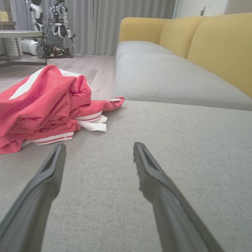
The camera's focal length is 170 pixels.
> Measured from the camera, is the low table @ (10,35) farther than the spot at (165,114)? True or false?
true
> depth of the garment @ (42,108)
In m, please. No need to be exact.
0.24 metres
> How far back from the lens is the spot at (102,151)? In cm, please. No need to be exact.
29 centimetres
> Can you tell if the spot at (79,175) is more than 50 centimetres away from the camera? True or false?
false
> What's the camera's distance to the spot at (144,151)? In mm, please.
98 millimetres
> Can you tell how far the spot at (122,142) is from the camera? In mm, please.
321 millimetres
